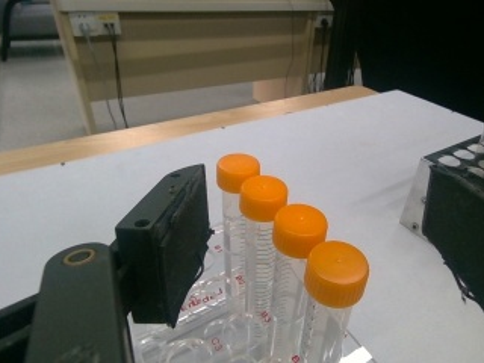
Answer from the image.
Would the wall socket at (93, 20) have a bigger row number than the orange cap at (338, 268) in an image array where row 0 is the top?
no
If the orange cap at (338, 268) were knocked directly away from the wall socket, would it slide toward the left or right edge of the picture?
right
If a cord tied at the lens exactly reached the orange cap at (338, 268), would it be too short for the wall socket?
yes
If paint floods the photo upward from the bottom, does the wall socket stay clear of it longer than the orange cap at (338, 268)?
yes
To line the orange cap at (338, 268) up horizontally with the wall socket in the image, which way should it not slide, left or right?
right
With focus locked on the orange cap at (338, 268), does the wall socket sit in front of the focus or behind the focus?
behind the focus
